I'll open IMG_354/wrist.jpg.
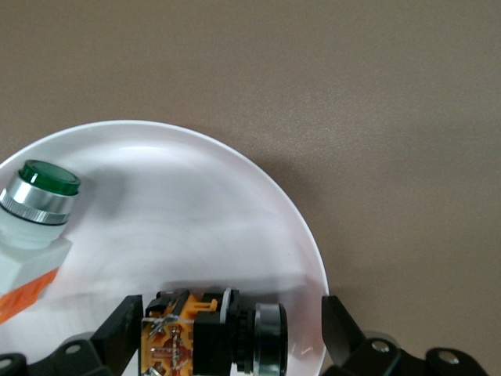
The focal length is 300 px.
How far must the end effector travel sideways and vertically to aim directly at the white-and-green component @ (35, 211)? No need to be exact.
Left: 8 cm, up: 5 cm.
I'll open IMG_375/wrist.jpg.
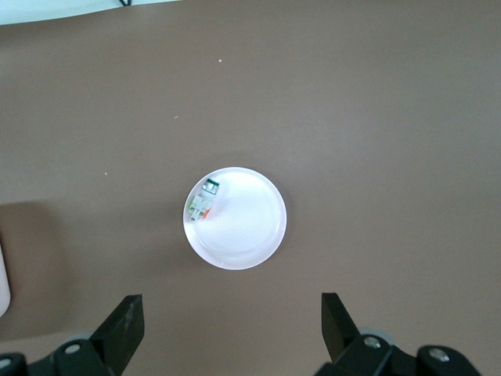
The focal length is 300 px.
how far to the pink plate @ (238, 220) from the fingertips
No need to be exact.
39 cm.
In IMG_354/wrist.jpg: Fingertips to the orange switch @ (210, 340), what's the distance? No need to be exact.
3 cm.
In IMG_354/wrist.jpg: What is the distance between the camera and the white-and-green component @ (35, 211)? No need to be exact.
13 cm.
